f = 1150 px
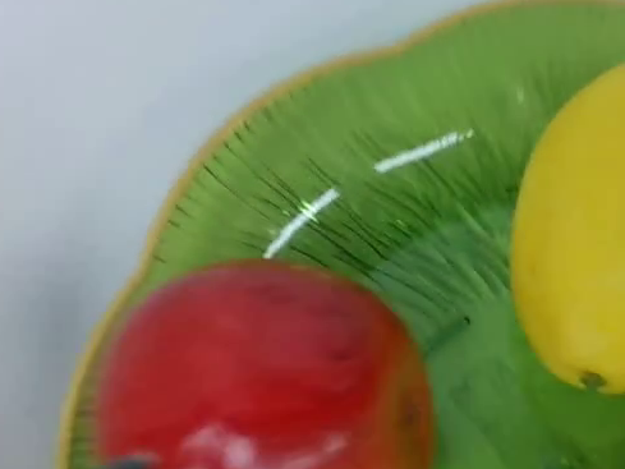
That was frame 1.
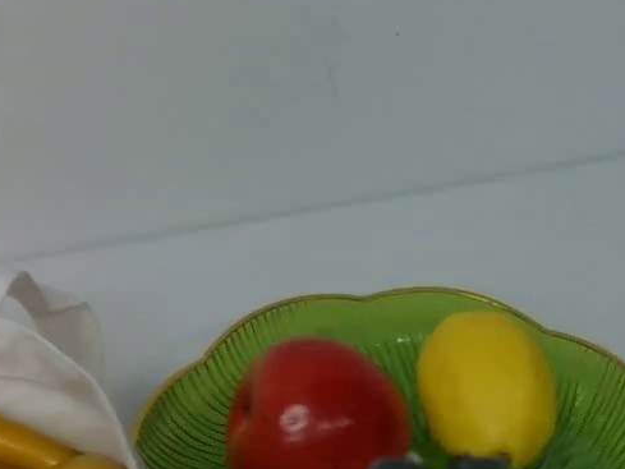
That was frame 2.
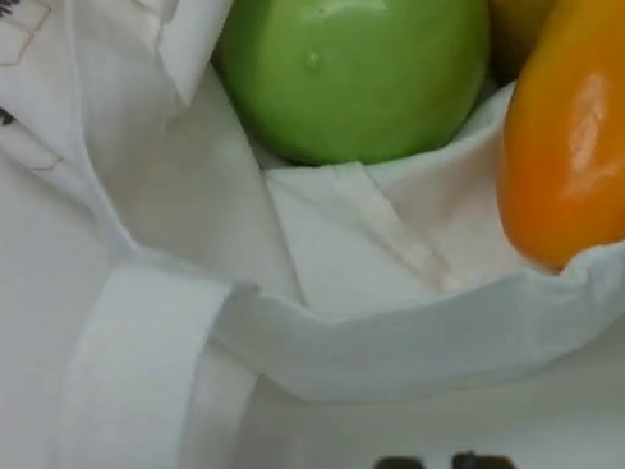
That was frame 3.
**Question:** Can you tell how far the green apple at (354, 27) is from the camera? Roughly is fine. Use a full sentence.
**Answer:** The distance between the lens and the green apple at (354, 27) is 312 mm.

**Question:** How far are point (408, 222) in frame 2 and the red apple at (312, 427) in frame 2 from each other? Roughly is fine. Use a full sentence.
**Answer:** Between point (408, 222) in frame 2 and the red apple at (312, 427) in frame 2, the distance is 287 mm.

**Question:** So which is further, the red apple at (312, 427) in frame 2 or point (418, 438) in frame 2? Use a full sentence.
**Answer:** Given the red apple at (312, 427) in frame 2 and point (418, 438) in frame 2, the farther one from the lens is point (418, 438) in frame 2.

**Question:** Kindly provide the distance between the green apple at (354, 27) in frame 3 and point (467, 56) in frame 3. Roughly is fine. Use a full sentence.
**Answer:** The distance of the green apple at (354, 27) in frame 3 from point (467, 56) in frame 3 is about 39 mm.

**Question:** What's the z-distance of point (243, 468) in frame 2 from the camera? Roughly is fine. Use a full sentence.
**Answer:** The depth of point (243, 468) in frame 2 is 472 mm.

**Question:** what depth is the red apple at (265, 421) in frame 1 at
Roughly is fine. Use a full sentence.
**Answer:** The red apple at (265, 421) in frame 1 appears at a camera distance of 244 mm.

